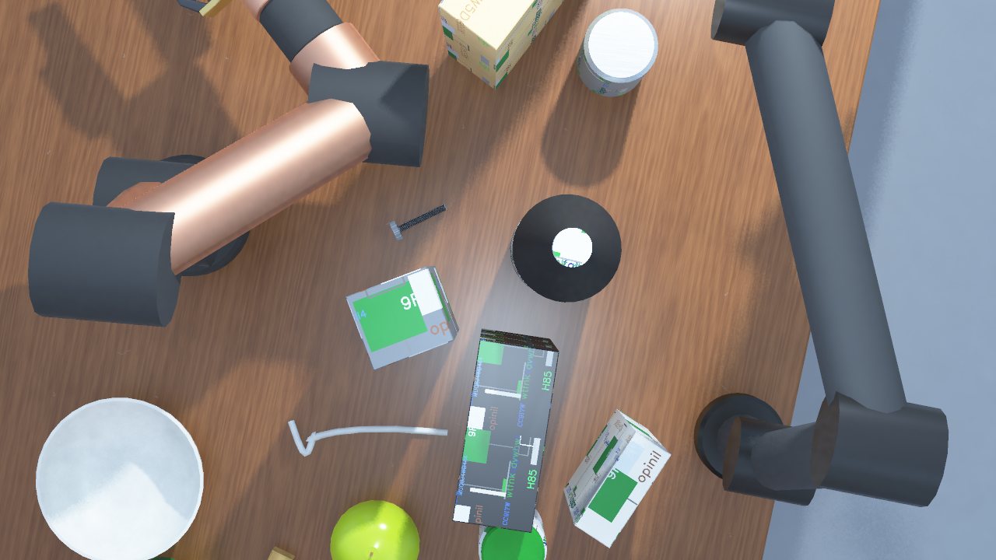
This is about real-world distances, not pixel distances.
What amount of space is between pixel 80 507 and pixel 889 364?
0.830 meters

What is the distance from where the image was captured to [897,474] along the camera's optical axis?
93.1cm

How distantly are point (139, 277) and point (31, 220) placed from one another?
39.7 centimetres

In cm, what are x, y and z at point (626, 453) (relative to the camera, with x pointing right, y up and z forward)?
(10.7, -14.6, 125.8)

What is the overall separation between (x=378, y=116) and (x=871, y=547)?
1215mm

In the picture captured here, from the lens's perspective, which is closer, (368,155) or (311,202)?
(368,155)

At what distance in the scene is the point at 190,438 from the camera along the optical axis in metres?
1.405

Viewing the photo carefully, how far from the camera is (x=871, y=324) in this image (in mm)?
949

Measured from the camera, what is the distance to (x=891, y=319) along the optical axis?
214.1 cm

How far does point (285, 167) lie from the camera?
1.202 m

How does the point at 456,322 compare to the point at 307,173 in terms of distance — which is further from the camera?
the point at 456,322

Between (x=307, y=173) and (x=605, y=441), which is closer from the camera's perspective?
(x=307, y=173)

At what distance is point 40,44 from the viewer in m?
1.449

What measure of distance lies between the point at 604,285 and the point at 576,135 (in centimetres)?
27.5

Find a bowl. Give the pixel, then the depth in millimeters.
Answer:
(119, 480), 1451 millimeters

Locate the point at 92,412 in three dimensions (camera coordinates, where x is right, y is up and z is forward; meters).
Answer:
(-0.384, -0.126, 1.425)

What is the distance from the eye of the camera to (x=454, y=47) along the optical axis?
1360mm

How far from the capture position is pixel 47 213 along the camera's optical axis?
3.680 ft
